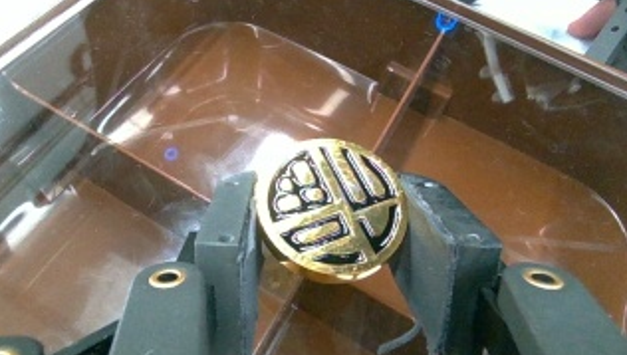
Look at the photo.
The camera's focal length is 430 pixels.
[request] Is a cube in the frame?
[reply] nope
